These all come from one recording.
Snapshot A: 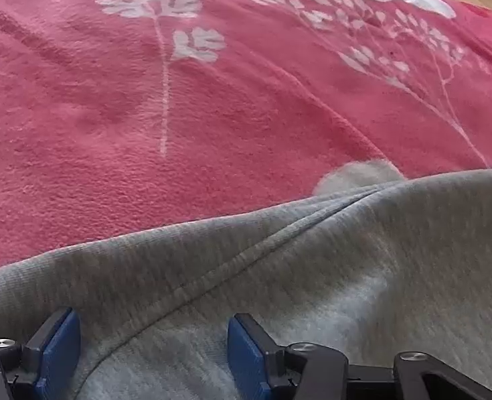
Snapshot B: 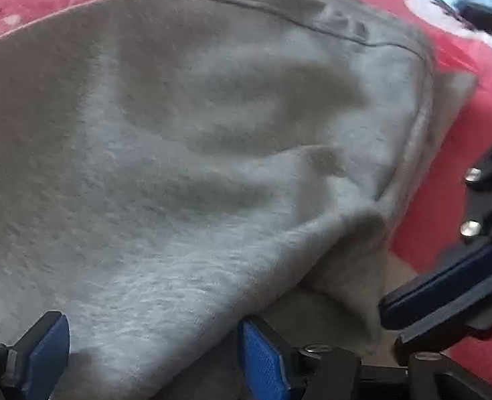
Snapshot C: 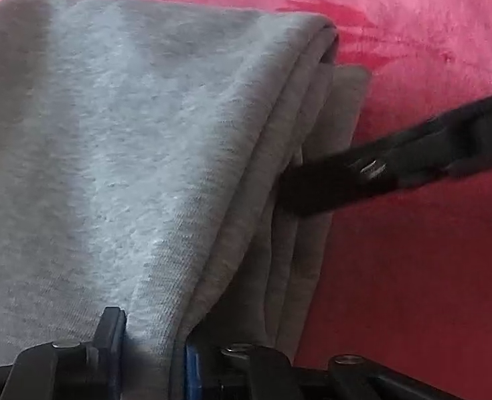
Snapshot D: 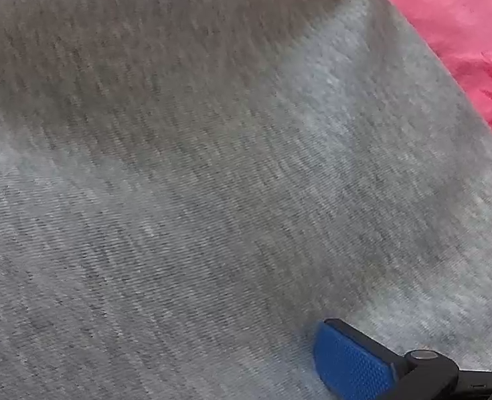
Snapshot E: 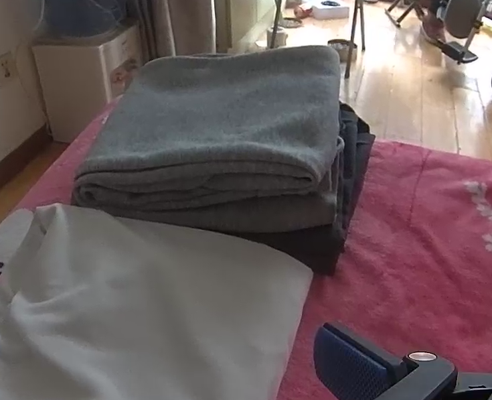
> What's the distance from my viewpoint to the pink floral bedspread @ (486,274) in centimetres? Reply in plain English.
Its depth is about 41.3 cm.
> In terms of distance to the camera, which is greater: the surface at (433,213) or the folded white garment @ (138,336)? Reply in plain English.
The surface at (433,213), it's more distant.
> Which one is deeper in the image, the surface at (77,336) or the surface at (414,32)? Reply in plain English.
the surface at (414,32)
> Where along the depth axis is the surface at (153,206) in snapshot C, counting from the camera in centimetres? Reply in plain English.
The camera is 16.8 cm from the surface at (153,206) in snapshot C.
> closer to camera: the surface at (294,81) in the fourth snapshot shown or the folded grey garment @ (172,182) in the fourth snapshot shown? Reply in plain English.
The folded grey garment @ (172,182) in the fourth snapshot shown is the nearer one.
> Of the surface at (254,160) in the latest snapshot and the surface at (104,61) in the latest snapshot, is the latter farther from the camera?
yep
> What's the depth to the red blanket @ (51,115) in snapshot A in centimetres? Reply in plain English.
Approximately 23.2 cm.
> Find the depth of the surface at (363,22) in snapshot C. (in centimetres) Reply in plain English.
It's roughly 35.5 cm from the lens.
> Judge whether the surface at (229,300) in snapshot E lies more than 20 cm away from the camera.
yep
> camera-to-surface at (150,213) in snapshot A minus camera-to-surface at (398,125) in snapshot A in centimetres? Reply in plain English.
Around -9.7 cm, I think.
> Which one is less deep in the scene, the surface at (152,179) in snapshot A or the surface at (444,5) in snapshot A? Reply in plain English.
The surface at (152,179) in snapshot A is the nearer one.
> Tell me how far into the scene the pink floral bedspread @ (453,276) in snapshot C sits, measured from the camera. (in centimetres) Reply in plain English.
Roughly 20.8 cm.
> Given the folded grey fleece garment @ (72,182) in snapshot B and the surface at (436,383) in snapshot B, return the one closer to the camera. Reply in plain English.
It's the surface at (436,383) in snapshot B.
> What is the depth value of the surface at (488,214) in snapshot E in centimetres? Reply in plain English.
48.9 cm or so.
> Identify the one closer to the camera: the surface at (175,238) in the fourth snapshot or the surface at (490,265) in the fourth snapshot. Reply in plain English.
The surface at (175,238) in the fourth snapshot sits closer.
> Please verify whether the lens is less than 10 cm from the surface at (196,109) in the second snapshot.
nope
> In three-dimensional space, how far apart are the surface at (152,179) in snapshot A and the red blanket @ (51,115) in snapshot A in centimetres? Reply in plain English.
Straight line: 6.4 cm.
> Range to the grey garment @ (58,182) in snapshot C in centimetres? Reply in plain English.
Depth: 19.2 cm.
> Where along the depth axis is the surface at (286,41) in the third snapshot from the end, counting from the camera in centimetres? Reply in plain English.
I'd estimate 20.3 cm.
